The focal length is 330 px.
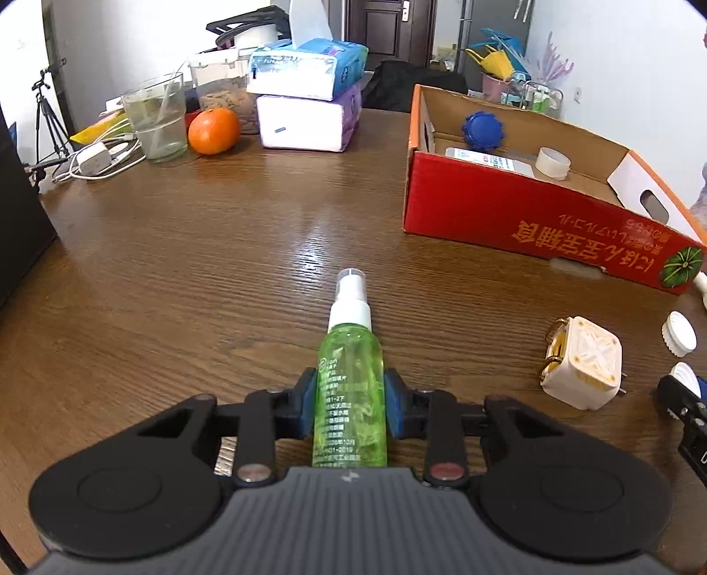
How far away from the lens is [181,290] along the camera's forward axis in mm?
212

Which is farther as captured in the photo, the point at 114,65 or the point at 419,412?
the point at 114,65

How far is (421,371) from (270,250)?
0.455 ft

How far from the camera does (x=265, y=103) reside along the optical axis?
311 millimetres

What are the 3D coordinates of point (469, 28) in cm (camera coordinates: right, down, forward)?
(95.3, -215.7, 190.2)

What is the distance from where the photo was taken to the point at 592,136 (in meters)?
0.324

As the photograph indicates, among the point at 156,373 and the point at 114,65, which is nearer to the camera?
the point at 156,373

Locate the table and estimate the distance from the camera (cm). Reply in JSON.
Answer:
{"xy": [199, 266], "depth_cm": 22.8}

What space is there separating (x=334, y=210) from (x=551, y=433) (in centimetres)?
23.8

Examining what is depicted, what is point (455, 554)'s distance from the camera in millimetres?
37

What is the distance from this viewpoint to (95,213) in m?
0.283

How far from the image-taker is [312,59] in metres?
0.271

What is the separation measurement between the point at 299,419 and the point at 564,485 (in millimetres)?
77

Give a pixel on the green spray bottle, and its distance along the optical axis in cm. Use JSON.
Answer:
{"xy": [350, 389], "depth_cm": 12.6}

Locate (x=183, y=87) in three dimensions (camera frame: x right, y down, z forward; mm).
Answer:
(-210, -257, 311)

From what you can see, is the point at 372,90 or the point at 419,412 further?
the point at 372,90

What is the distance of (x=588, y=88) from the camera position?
1073 mm

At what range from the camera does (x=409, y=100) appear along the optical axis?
1.391 metres

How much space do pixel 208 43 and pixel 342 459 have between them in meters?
2.995
